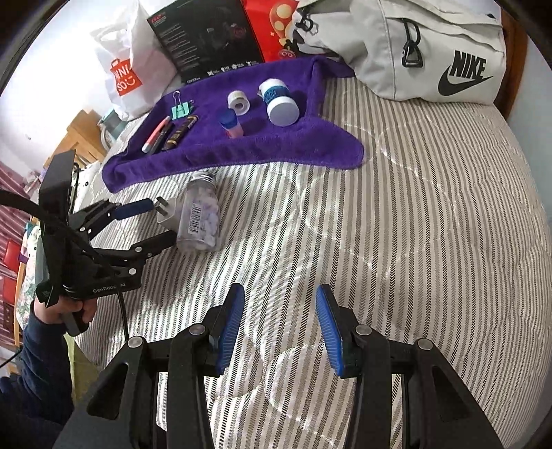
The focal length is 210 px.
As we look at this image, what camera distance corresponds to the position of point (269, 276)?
0.171 metres

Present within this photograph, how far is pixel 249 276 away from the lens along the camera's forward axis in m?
0.175

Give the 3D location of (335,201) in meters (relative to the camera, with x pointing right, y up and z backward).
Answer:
(0.049, 0.030, -0.183)

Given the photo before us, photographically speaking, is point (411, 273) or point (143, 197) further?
point (143, 197)

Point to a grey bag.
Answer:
(424, 51)

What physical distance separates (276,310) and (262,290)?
0.020 meters

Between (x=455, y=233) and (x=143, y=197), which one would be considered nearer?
(x=455, y=233)

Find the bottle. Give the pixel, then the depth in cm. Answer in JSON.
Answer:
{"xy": [202, 215], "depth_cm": 17.6}

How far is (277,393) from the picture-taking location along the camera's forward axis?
0.132 m

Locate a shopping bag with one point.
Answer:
[126,76]

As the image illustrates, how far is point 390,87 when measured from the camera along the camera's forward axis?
199mm

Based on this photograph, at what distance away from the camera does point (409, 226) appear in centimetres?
15.7

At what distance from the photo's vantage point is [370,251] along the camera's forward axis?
15.9 cm

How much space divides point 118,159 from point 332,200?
1.160 ft

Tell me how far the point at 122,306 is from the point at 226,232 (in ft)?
0.545

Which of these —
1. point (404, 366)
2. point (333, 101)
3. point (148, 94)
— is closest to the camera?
point (404, 366)

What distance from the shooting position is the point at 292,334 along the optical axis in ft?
0.487

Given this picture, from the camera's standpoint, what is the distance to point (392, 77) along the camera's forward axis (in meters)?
0.181

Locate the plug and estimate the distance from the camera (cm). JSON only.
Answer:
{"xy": [168, 214], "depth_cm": 19.5}

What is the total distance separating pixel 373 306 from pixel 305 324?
0.053 m

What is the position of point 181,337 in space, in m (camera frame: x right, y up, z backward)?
(-0.038, -0.039, -0.068)
